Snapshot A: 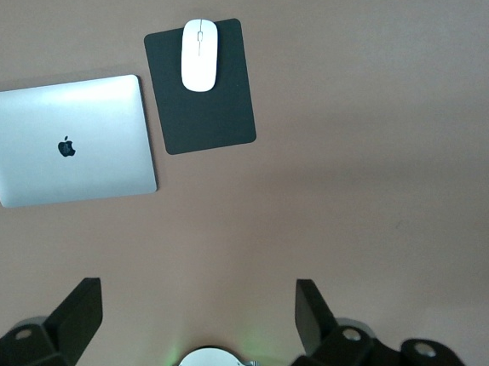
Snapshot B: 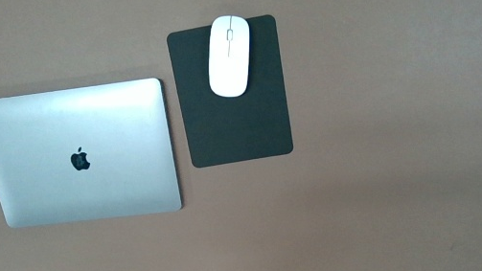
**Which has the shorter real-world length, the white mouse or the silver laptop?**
white mouse

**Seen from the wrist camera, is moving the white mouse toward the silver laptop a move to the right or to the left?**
left

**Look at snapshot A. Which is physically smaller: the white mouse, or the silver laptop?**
white mouse

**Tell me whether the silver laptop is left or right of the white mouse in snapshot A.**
left

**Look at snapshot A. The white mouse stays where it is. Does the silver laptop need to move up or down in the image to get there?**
up

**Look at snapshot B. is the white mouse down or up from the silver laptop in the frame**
up

